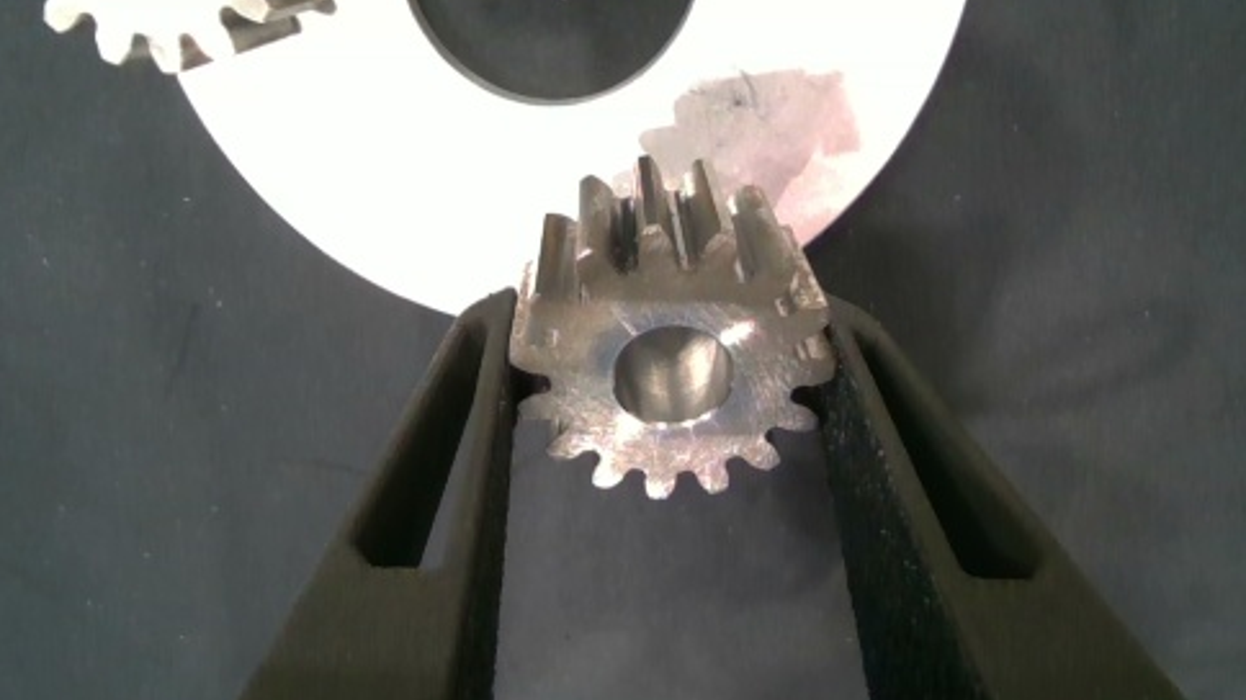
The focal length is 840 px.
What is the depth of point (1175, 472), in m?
0.19
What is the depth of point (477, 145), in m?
0.15
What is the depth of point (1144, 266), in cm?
16.5
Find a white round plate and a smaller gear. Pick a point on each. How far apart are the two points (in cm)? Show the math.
White round plate: at (850, 117), depth: about 14.6 cm
Smaller gear: at (668, 374), depth: about 11.2 cm
Gap in the image plane: about 5.6 cm
Depth gap = 14.6 - 11.2 = 3.4 cm
Distance = sqrt(gap in the image plane^2 + depth gap^2) = sqrt(5.6^2 + 3.4^2) = 6.6 cm
